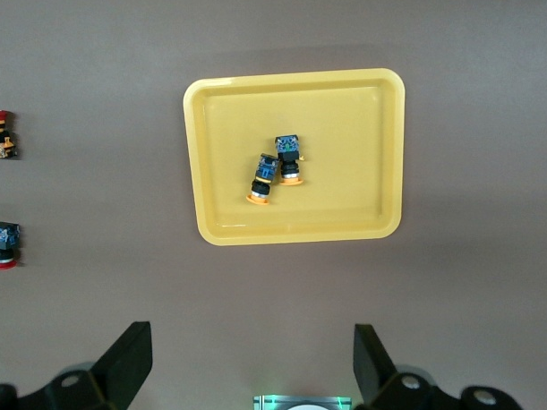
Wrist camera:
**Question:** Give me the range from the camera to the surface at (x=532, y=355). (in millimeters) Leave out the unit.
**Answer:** 642

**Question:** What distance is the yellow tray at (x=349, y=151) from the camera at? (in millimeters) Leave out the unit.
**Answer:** 564

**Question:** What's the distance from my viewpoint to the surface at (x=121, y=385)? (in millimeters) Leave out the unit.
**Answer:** 121

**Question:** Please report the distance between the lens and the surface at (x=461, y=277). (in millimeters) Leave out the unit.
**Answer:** 608

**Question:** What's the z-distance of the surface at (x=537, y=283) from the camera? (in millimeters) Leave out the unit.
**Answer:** 605

